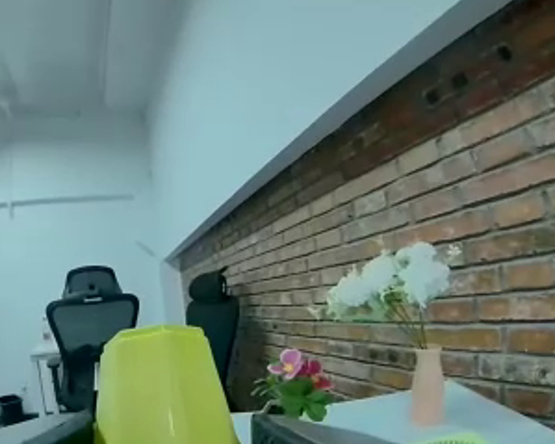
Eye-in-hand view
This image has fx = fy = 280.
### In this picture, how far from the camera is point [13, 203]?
Approx. 74.6 inches

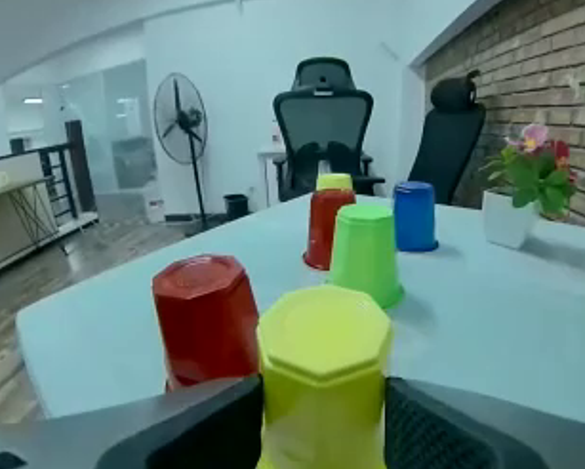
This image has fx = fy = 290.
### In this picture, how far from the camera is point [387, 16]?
Approx. 80.5 inches

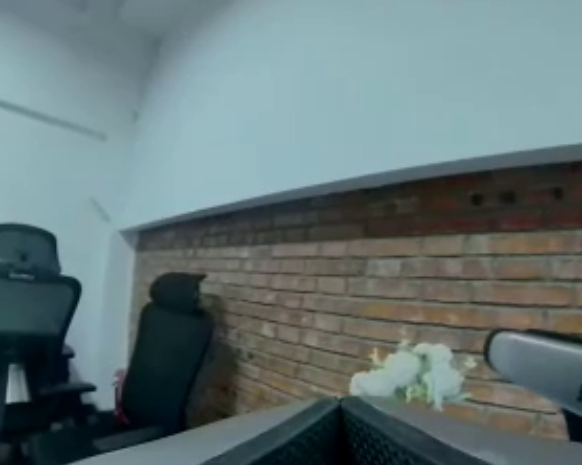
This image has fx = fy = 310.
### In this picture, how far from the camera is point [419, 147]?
Approx. 27.3 inches

